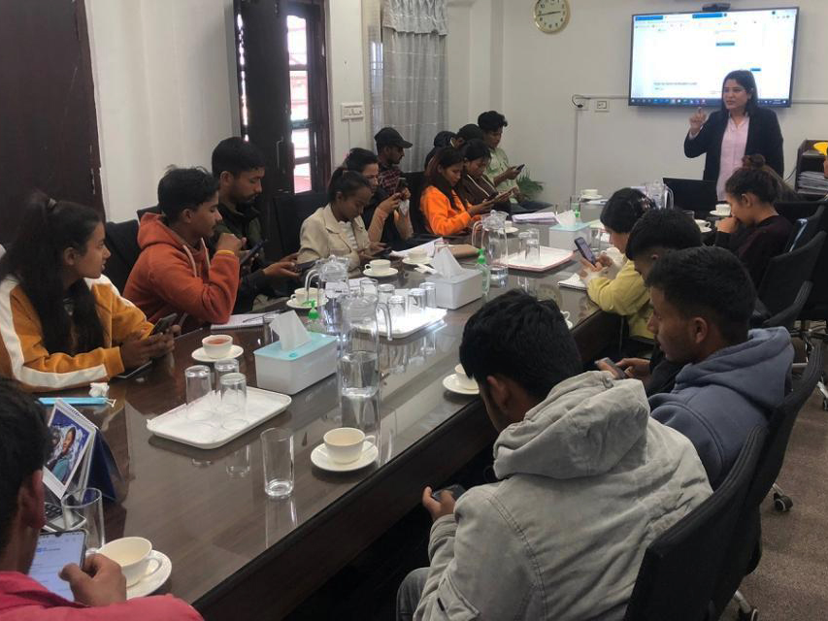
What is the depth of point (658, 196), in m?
4.238
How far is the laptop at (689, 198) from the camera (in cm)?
448.4
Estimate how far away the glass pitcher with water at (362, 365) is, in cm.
177.7
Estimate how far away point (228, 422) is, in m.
1.653
